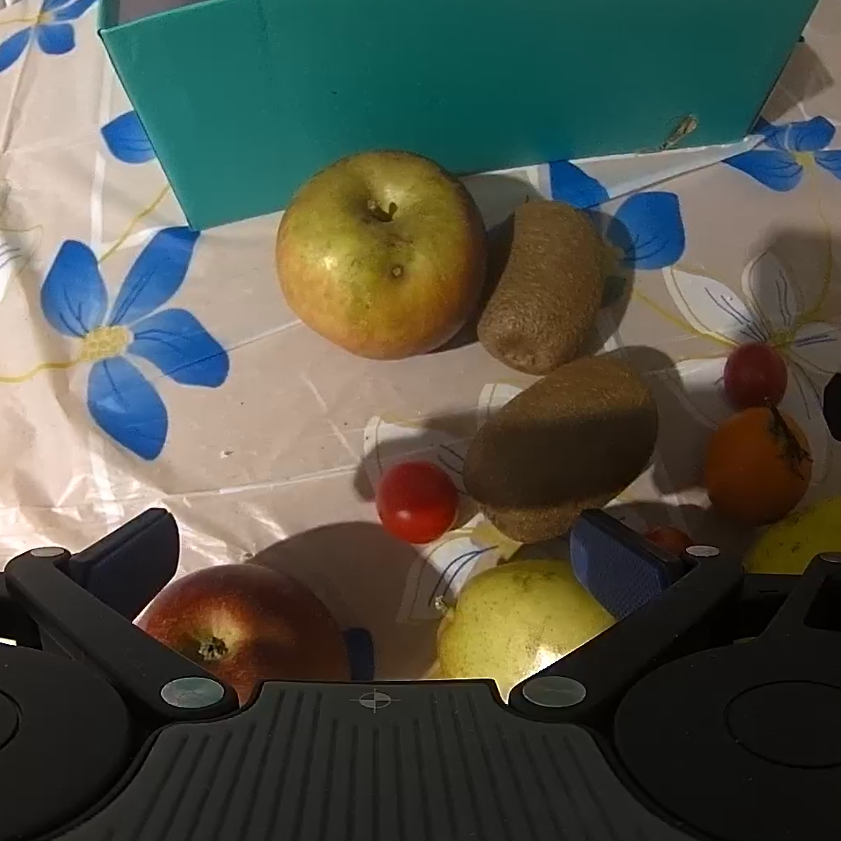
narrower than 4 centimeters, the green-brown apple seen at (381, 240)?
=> No.
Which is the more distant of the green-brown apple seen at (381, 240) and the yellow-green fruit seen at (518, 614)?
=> green-brown apple
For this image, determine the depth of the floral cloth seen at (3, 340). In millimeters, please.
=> 236
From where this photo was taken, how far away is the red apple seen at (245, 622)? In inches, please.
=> 5.8
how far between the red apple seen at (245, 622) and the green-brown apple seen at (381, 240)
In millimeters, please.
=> 114
